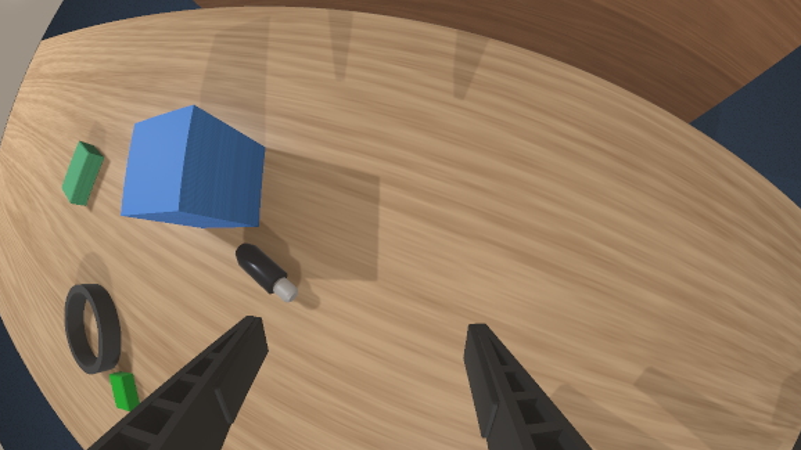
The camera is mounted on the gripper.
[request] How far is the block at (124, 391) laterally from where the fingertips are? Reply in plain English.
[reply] Around 9.5 in to the left.
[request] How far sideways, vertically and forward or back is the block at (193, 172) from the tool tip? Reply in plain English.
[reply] 3.8 in to the left, 1.8 in up and 2.8 in forward to reach the block at (193, 172).
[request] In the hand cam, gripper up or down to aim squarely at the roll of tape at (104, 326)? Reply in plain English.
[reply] Down.
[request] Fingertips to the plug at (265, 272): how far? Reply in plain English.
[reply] Around 4.7 in to the plug at (265, 272).
